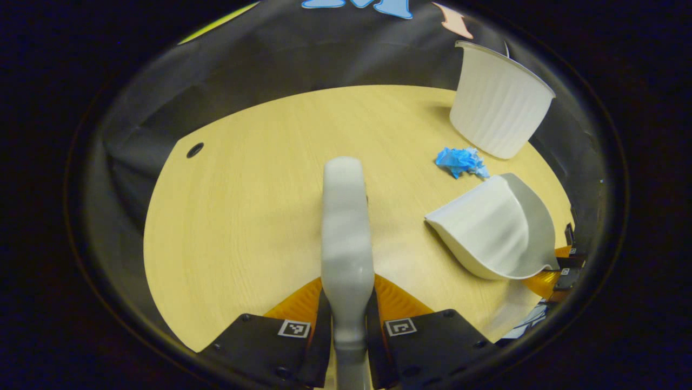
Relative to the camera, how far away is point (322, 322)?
7.6 centimetres

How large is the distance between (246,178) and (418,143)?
0.31m

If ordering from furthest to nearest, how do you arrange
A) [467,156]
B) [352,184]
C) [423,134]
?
[423,134]
[467,156]
[352,184]

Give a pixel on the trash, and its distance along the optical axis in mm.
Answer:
(461, 161), 221 mm

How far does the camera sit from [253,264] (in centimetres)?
17.5

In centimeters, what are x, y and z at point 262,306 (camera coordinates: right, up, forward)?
(-9.6, -14.3, 14.5)

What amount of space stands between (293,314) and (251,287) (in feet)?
0.39

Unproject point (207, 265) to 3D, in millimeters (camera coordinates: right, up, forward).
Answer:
(-193, -107, 166)

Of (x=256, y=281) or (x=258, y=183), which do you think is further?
(x=258, y=183)

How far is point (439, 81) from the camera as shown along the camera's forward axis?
0.48m

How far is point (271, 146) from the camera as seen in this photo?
28.8 cm

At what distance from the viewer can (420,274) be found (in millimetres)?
169

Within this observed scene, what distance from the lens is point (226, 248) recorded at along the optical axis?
0.601 feet

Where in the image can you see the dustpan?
[492,228]

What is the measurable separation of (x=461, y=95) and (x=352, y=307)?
0.47 metres

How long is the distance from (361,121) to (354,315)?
14.21 inches

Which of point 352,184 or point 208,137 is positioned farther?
point 208,137

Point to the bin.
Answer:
[497, 103]

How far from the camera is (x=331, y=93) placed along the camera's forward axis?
1.375ft

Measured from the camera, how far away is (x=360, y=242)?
11.8cm

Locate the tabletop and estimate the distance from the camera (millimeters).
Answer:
[243, 217], 210 millimeters

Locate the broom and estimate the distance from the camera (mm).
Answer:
[346,233], 121 mm
